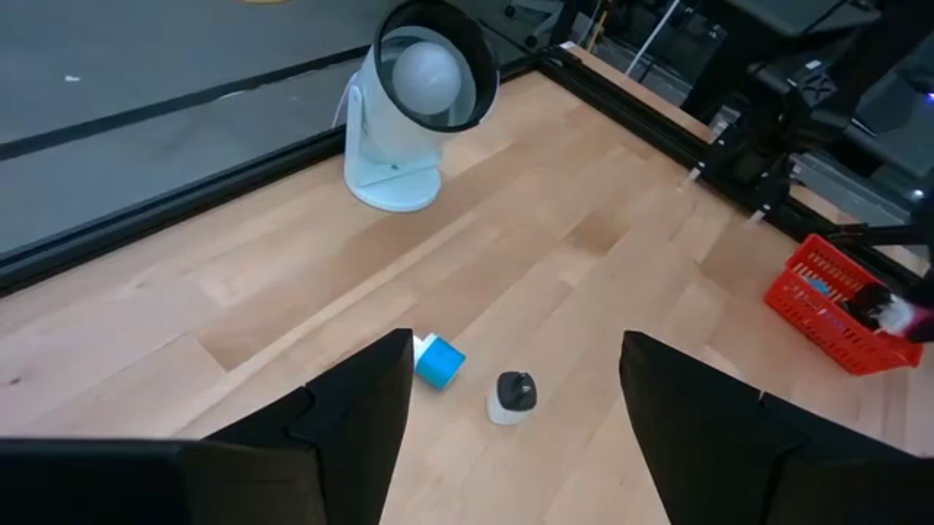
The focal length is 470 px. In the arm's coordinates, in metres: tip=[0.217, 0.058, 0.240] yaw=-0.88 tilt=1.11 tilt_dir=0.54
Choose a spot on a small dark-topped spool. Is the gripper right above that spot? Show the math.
Small dark-topped spool: at (512, 394)
Spot straight below the gripper: below the picture
Offset right in the picture ≈ 0.089 m
Offset up in the picture ≈ 0.107 m
Picture right, in the arm's axes = (cos(yaw), sin(yaw)) = (cos(-0.88), sin(-0.88)) = (0.637, -0.771)
Picture up, in the arm's axes = (-sin(yaw), cos(yaw)) = (0.771, 0.637)
Move = offset right * picture right + offset up * picture up = 0.089 * (0.637, -0.771) + 0.107 * (0.771, 0.637) = (0.139, 0.000) m
Goal = tip + move = (0.217, 0.058) + (0.139, 0.000) = (0.356, 0.058) m
Length of the move = sqrt(0.139^2 + 0.000^2) = 0.139 m
Lined up (within 0.02 m)? 0.139 >= 0.02, so no
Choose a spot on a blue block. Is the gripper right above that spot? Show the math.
Blue block: at (440, 362)
Spot straight below the gripper: below the picture
Offset right in the picture ≈ 0.033 m
Offset up in the picture ≈ 0.130 m
Picture right, in the arm's axes = (cos(yaw), sin(yaw)) = (cos(-0.88), sin(-0.88)) = (0.637, -0.771)
Picture up, in the arm's axes = (-sin(yaw), cos(yaw)) = (0.771, 0.637)
Move = offset right * picture right + offset up * picture up = 0.033 * (0.637, -0.771) + 0.130 * (0.771, 0.637) = (0.121, 0.057) m
Goal = tip + move = (0.217, 0.058) + (0.121, 0.057) = (0.338, 0.115) m
Length of the move = sqrt(0.121^2 + 0.057^2) = 0.134 m
Lined up (within 0.02 m)? 0.134 >= 0.02, so no
